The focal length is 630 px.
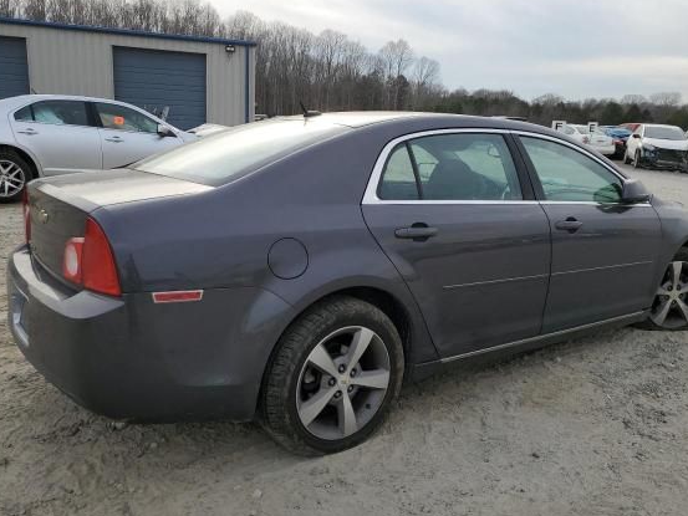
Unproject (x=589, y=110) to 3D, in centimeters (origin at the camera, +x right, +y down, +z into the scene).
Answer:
(2289, -1382, 5832)

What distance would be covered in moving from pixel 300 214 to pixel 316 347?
1.86ft

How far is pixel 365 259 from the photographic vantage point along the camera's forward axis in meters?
2.76

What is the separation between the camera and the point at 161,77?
19.3 metres

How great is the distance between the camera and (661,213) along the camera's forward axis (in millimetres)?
4216

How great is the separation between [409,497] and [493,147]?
191 cm

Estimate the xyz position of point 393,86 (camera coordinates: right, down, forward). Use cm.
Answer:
(446, -1534, 5640)

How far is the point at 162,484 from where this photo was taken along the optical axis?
8.68 ft

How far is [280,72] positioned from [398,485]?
56.3 meters

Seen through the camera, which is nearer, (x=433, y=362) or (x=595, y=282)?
(x=433, y=362)

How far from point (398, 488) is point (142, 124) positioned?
27.4ft

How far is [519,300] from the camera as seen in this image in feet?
11.1

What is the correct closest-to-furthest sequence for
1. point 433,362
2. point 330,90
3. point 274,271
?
point 274,271
point 433,362
point 330,90

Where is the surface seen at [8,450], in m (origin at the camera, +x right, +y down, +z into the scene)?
(-1.48, 0.85, 2.82)

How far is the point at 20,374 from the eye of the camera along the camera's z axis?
3518 millimetres

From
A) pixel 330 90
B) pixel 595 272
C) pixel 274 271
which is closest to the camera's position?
pixel 274 271

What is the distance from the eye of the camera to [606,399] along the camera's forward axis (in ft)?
11.5

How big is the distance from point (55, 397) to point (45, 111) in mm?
6918

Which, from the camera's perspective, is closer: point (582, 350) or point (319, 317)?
point (319, 317)

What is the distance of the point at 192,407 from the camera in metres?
2.49

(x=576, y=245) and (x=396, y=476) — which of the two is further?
(x=576, y=245)

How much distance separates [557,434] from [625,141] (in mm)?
28490

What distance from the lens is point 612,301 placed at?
12.9ft
